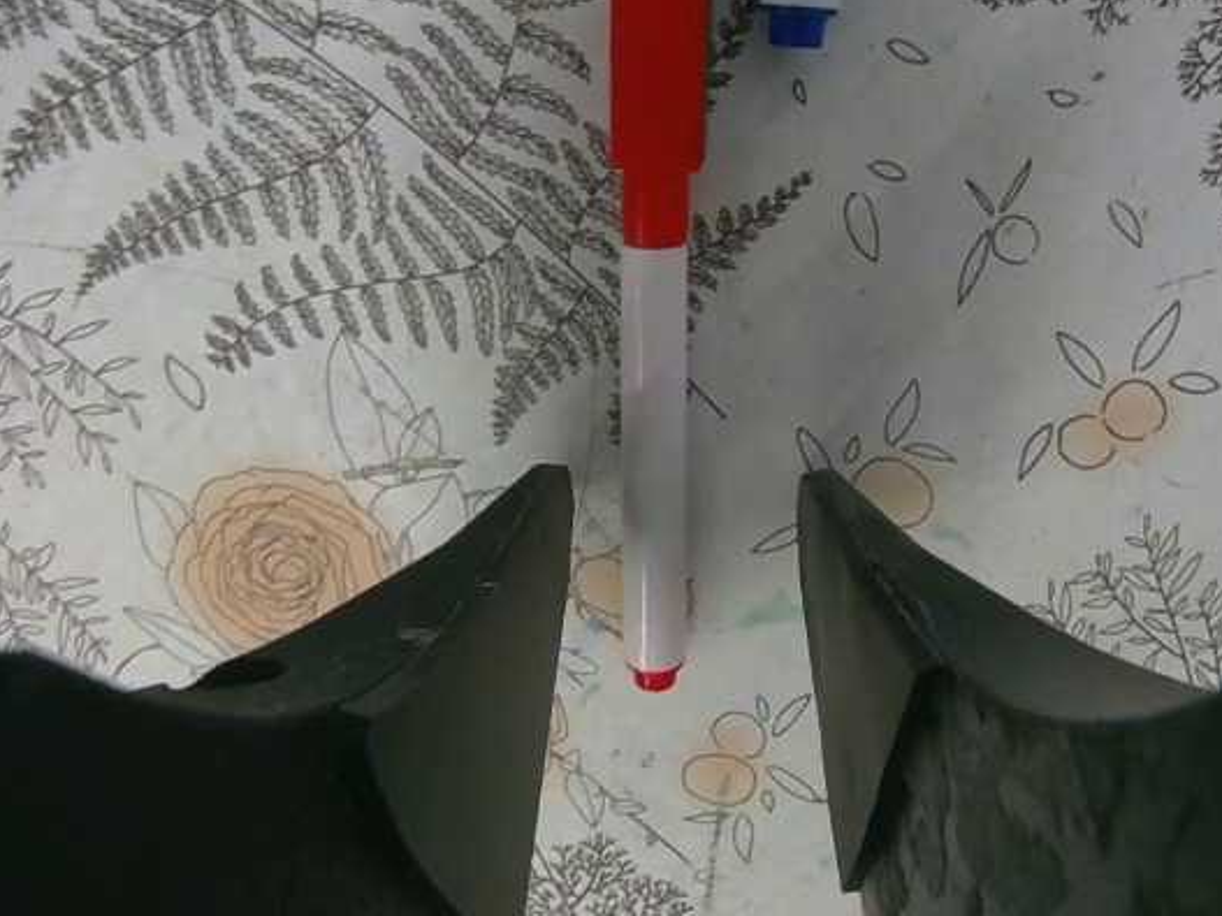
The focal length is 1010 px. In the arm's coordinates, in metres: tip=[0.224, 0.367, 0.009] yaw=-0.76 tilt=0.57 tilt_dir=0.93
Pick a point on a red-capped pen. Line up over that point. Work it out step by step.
Red-capped pen: at (655, 339)
Spot straight below the gripper: (683, 493)
Gap right in the image ≈ -0.004 m
Gap up in the image ≈ 0.024 m
Image right, in the arm's axes = (cos(yaw), sin(yaw)) = (cos(-0.76), sin(-0.76)) = (0.725, -0.689)
Image up, in the arm's axes = (-sin(yaw), cos(yaw)) = (0.689, 0.725)
Move = gap right × image right + gap up × image up = -0.004 × (0.725, -0.689) + 0.024 × (0.689, 0.725) = (0.014, 0.020) m
Target = tip + move = (0.224, 0.367) + (0.014, 0.020) = (0.238, 0.387) m
Length of the move = √(0.014² + 0.020²) = 0.024 m
Lined up to begin with (within 0.02 m)? 0.024 ≥ 0.02, so no
